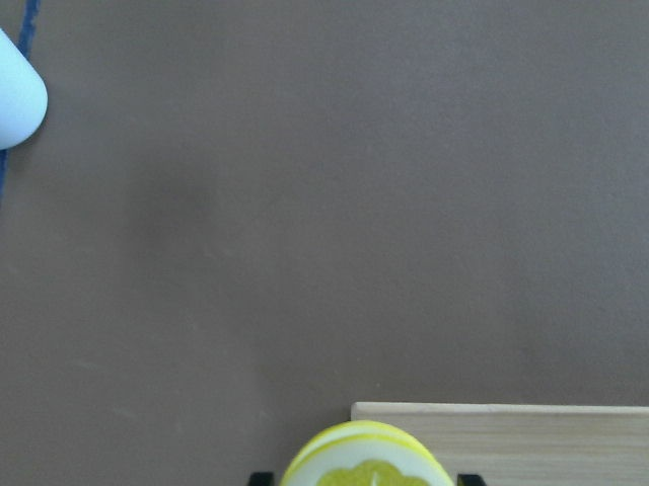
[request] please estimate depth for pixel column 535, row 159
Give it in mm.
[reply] About 265 millimetres
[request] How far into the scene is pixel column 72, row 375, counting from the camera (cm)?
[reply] About 25 centimetres
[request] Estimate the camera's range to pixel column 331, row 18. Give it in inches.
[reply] About 12 inches
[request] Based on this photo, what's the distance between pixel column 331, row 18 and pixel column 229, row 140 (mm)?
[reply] About 101 millimetres
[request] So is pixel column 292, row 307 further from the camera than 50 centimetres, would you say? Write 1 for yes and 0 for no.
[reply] 0
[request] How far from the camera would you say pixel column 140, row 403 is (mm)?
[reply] About 248 millimetres
